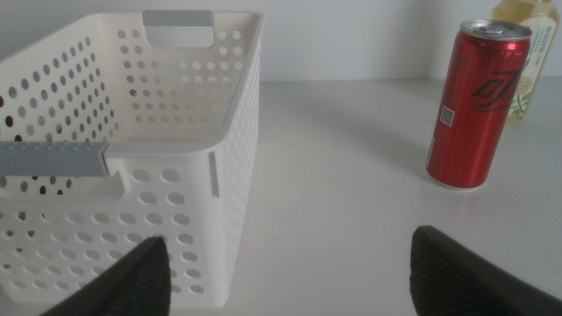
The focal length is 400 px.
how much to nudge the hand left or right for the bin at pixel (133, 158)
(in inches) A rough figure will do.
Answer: 3 in left
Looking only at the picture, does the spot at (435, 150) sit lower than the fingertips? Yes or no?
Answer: No
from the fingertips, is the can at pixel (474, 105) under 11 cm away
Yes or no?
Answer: No
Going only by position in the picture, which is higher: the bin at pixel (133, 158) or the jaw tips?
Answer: The bin at pixel (133, 158)
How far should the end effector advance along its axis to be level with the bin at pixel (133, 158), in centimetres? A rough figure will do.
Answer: 7 cm
